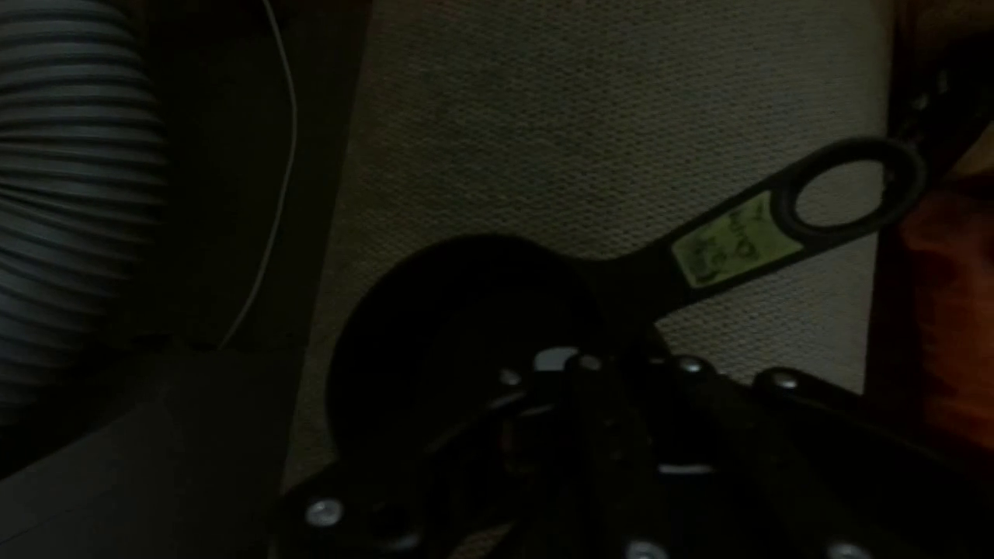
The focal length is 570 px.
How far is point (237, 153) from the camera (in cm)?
89.8
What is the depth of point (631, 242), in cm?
20.3
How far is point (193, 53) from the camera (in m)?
0.93
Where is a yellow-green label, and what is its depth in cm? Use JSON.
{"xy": [740, 241], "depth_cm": 13.7}
